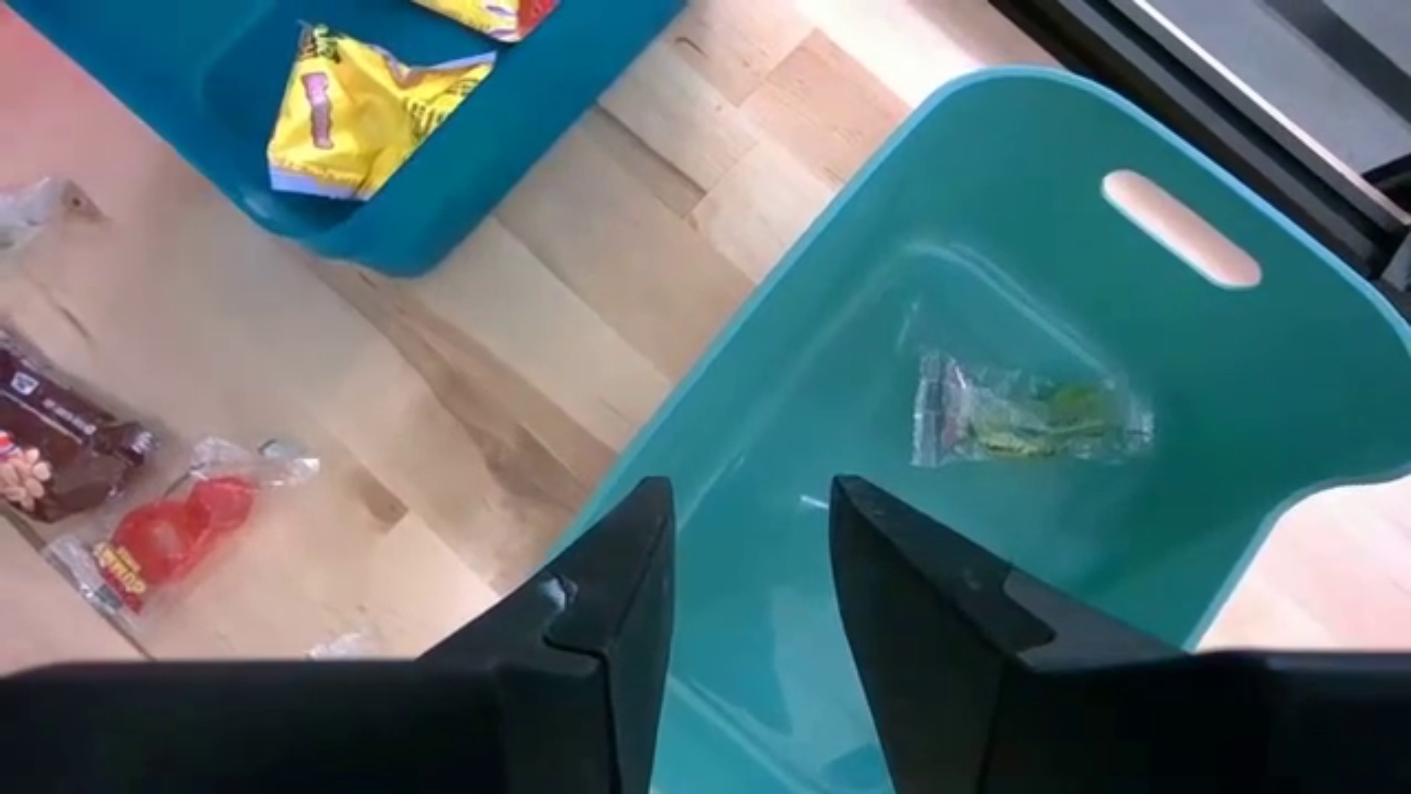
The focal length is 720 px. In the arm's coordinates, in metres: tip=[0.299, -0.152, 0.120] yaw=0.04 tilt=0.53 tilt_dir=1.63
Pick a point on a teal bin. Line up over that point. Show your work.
Teal bin: pixel (1059, 263)
Where the gripper would land: (742, 518)
Offset right in the image: about 0.099 m
Offset up in the image: about 0.078 m
Image right, in the arm's axes = (cos(yaw), sin(yaw)) = (cos(0.04), sin(0.04)) = (0.999, 0.040)
Image up, in the arm's axes = (-sin(yaw), cos(yaw)) = (-0.040, 0.999)
Move = offset right * image right + offset up * image up = 0.099 * (0.999, 0.040) + 0.078 * (-0.040, 0.999) = (0.096, 0.082) m
Goal = tip + move = (0.299, -0.152) + (0.096, 0.082) = (0.395, -0.070) m
Distance to move = sqrt(0.096^2 + 0.082^2) = 0.126 m
Lined up before the move (within 0.02 m)? 0.126 >= 0.02, so no
